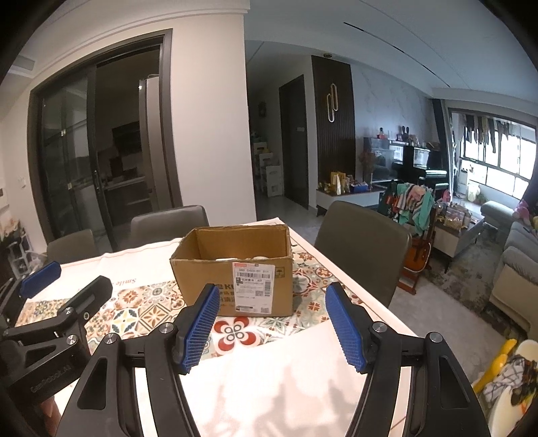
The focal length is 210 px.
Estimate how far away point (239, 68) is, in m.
1.221
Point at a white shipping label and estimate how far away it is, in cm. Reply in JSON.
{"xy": [254, 286], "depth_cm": 36.8}
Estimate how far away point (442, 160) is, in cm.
318.5
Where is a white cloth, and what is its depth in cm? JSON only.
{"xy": [269, 397], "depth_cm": 24.7}
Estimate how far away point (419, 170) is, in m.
2.836
